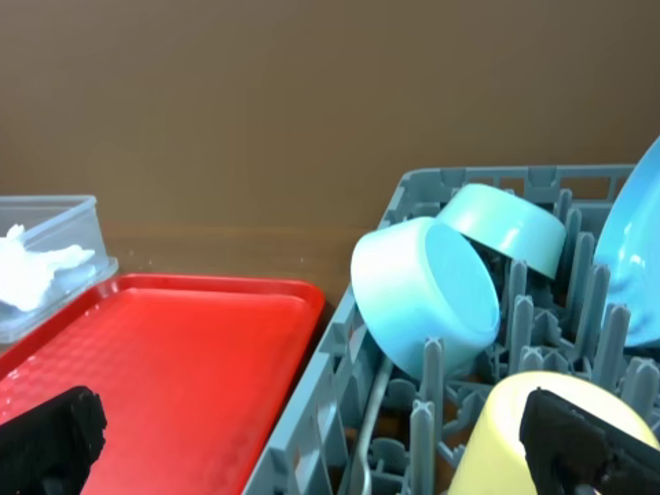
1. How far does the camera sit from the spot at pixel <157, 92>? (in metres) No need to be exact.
That's 0.64 m.
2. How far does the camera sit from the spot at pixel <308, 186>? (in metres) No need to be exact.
That's 0.65 m.
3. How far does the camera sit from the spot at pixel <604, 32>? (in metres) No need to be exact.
That's 0.48 m.
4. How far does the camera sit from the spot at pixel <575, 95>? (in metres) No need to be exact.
That's 0.51 m.
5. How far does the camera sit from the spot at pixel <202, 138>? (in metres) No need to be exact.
That's 0.66 m.
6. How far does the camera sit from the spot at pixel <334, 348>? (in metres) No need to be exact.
That's 0.27 m.
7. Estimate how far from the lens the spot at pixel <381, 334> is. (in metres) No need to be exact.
Close to 0.29 m.
